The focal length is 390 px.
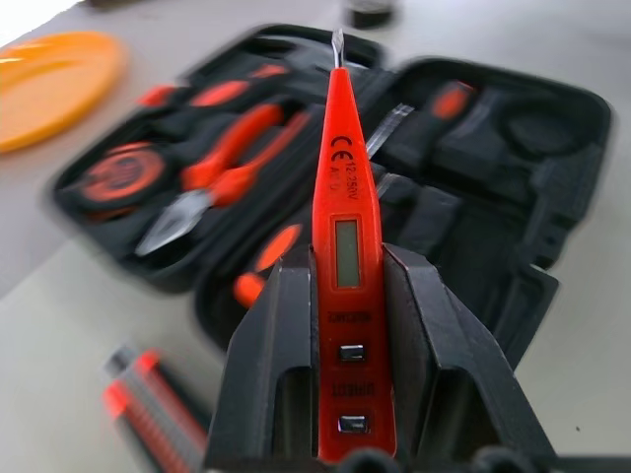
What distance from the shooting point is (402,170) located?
233mm

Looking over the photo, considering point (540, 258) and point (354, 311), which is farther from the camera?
point (540, 258)

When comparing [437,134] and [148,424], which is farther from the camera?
[437,134]

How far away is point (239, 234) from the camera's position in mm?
209

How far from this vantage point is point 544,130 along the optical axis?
0.790ft

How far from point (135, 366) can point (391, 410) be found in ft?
0.486

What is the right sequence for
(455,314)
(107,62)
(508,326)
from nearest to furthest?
(455,314) → (508,326) → (107,62)

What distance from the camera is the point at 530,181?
8.48 inches

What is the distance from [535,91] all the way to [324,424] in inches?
10.32

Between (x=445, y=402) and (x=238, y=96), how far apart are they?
277mm

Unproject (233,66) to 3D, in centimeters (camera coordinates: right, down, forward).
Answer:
(-6.9, -14.5, 32.5)

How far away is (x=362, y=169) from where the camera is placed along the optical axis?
0.096 m

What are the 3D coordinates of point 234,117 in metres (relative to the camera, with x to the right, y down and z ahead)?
(-0.059, -0.088, 0.282)

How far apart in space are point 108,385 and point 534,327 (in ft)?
0.653

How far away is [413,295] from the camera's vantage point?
0.071m

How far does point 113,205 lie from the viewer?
23.9 cm

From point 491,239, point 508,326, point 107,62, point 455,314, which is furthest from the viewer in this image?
point 107,62

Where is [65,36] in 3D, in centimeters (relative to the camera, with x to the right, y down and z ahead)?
(-27.9, -22.6, 43.0)

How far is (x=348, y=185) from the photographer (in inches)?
3.72

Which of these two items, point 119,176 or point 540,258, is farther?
point 119,176

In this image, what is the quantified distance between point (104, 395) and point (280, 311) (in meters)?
0.169

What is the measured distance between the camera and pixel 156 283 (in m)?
0.207
